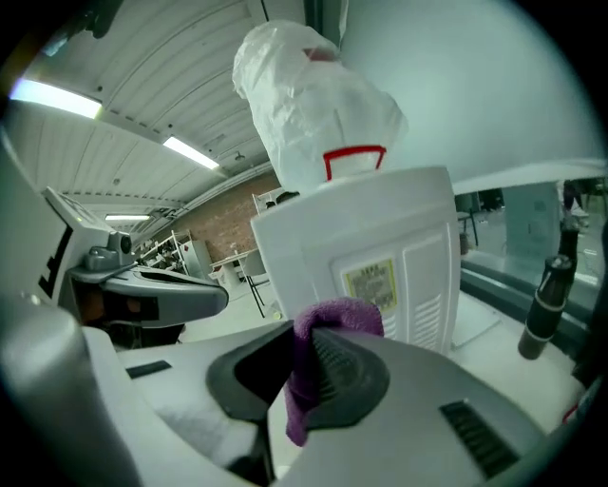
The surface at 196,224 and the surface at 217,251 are 1.04 m apart.
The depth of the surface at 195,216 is 3.52 m.
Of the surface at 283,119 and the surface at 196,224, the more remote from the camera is the surface at 196,224.
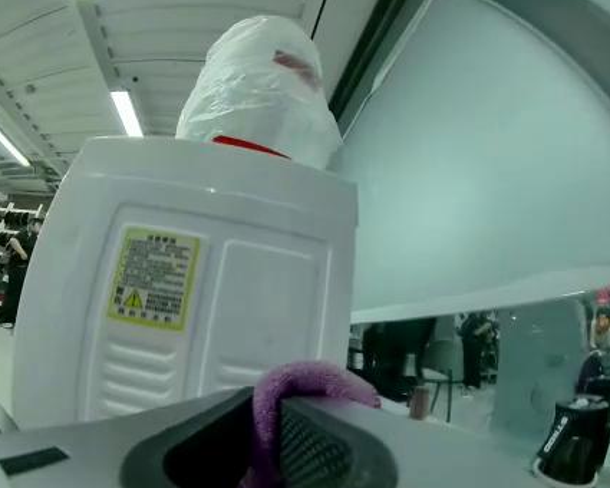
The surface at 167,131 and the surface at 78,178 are 3.04 m apart.
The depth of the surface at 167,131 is 2.35 m.
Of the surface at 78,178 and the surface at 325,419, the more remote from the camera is the surface at 78,178.
